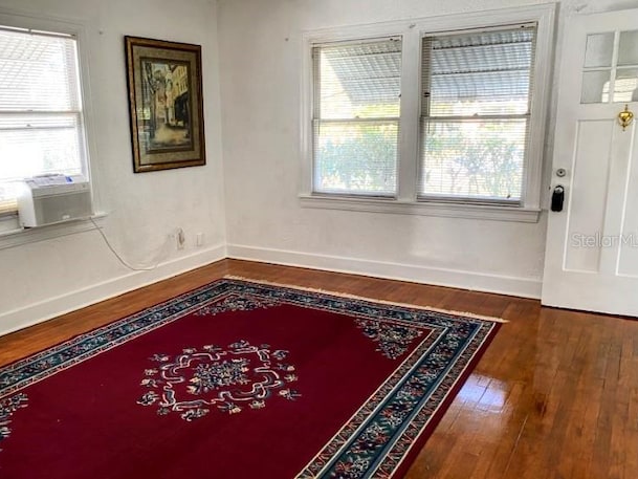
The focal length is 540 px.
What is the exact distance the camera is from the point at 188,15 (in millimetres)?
4770

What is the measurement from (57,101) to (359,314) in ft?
8.51

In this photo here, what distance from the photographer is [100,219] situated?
4.15 meters

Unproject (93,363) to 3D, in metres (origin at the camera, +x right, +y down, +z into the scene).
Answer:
(-1.30, 0.71, 3.10)

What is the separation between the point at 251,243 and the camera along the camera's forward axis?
539 centimetres

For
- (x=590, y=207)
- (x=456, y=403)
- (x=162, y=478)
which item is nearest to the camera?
(x=162, y=478)

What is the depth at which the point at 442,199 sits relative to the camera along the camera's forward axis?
442cm

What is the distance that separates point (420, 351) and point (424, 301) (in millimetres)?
946

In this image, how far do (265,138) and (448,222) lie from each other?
189 cm

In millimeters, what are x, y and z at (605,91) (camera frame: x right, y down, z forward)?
(1908, -985, 3603)

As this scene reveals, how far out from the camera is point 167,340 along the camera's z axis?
3409 millimetres

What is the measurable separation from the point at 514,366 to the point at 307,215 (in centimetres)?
252

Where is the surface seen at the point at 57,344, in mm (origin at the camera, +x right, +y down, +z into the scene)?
(-1642, 657, 3376)

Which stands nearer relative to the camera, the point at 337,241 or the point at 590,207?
the point at 590,207

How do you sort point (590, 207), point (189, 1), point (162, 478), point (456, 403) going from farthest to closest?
point (189, 1)
point (590, 207)
point (456, 403)
point (162, 478)

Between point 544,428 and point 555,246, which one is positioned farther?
point 555,246

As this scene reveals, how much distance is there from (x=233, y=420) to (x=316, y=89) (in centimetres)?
319

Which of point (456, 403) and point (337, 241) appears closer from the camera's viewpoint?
point (456, 403)

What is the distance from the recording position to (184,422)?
2484 mm

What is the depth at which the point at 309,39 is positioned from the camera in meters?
4.70

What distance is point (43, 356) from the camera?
3.19 m

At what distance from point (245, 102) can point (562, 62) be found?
2769 mm

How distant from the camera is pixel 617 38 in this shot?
3.51 m
